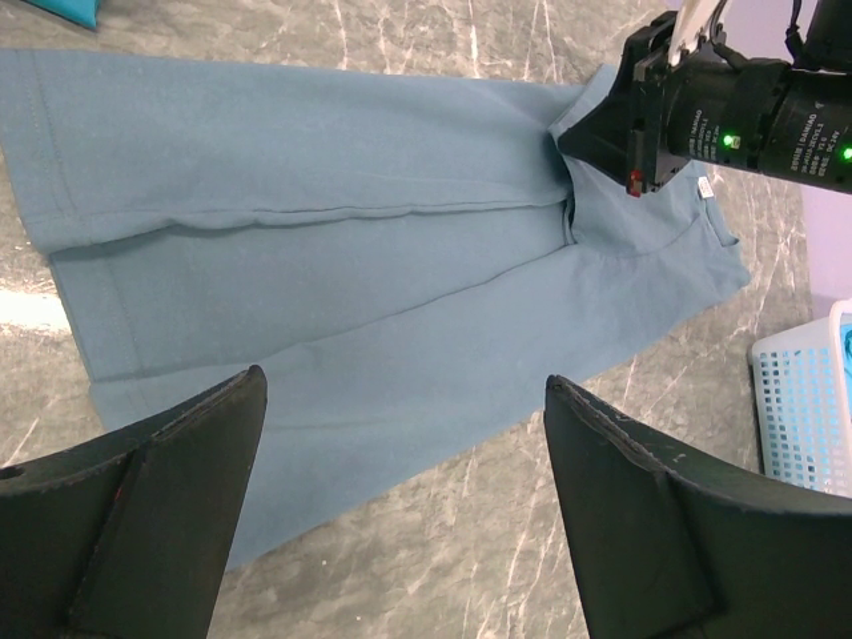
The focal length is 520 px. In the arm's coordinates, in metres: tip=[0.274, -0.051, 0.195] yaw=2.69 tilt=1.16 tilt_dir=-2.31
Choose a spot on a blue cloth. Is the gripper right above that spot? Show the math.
Blue cloth: pixel (362, 236)
Going straight down, the gripper lands at: (239, 402)
Error right in the image ≈ 0.072 m
Error up in the image ≈ 0.115 m
Image right, in the arm's axes = (cos(yaw), sin(yaw)) = (cos(2.69), sin(2.69)) = (-0.900, 0.436)
Image up, in the arm's axes = (-sin(yaw), cos(yaw)) = (-0.436, -0.900)
Move = error right × image right + error up × image up = 0.072 × (-0.900, 0.436) + 0.115 × (-0.436, -0.900) = (-0.115, -0.072) m
New position = tip + move = (0.274, -0.051) + (-0.115, -0.072) = (0.159, -0.123) m
Distance to move = √((-0.115)² + (-0.072)²) = 0.136 m
Lined up (within 0.02 m)? 0.136 ≥ 0.02, so no
